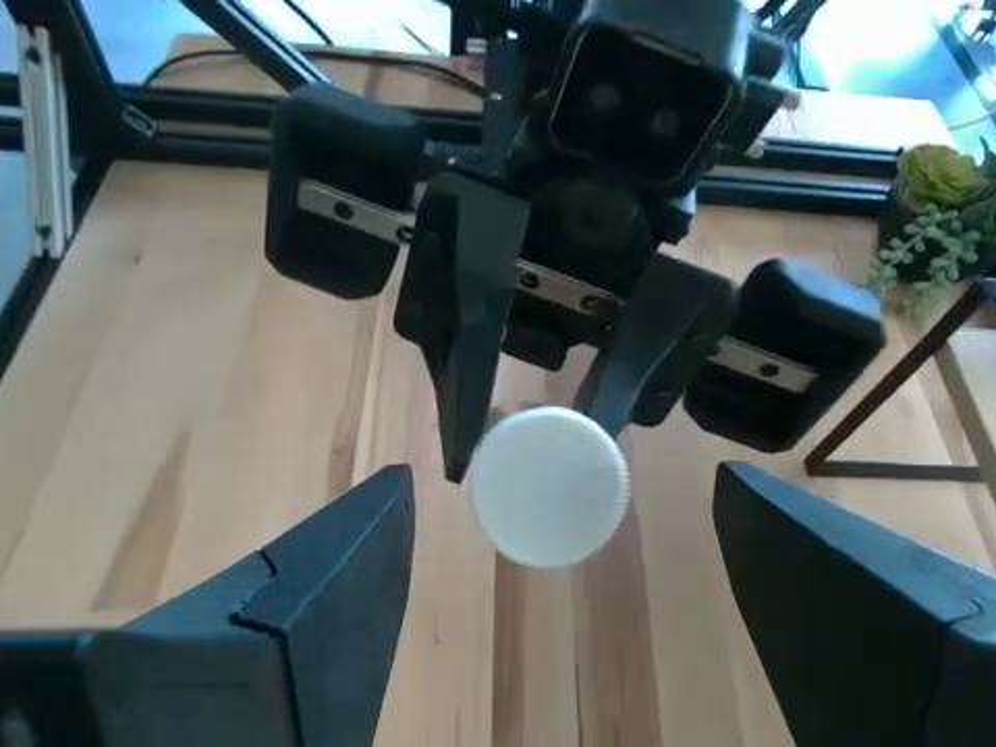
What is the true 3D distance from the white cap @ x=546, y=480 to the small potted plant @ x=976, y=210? Looks like 51.1cm.
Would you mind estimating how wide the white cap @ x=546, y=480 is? 2.7cm
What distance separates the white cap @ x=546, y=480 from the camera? The camera is 11.5cm from the white cap @ x=546, y=480.
